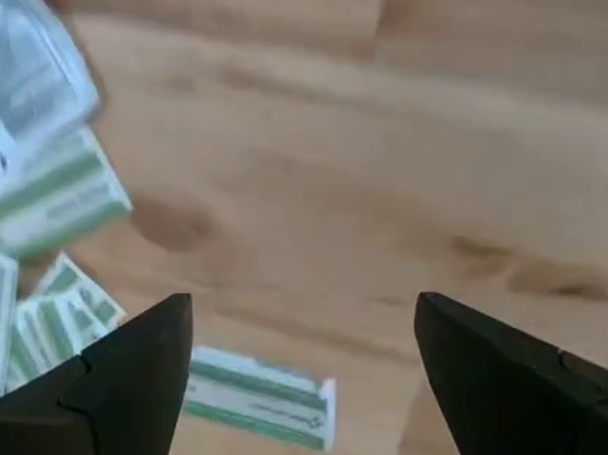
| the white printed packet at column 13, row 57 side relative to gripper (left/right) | Left |
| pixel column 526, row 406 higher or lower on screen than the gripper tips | Lower |
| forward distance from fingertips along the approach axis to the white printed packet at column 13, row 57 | 7.8 cm |
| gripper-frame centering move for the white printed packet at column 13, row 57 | Left: 9.9 cm, then up: 5.5 cm |
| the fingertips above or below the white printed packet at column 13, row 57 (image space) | Below |
